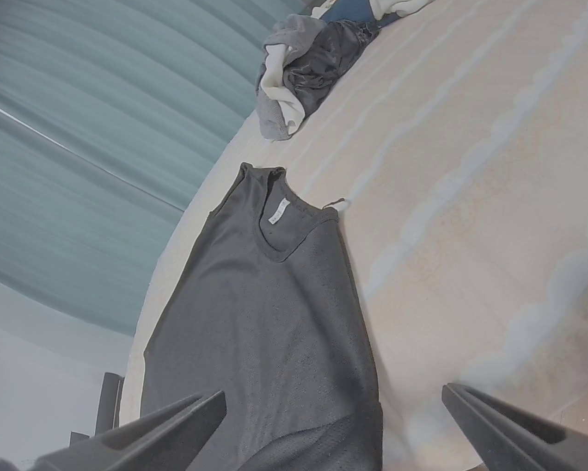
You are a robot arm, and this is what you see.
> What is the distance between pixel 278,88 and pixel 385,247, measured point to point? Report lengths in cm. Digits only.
35.2
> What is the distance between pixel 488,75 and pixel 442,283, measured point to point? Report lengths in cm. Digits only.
17.1
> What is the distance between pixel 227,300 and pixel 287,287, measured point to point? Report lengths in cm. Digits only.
12.2
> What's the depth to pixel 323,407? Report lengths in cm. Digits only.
10.9
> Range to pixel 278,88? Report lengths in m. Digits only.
0.372
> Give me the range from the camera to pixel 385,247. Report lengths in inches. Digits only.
5.3
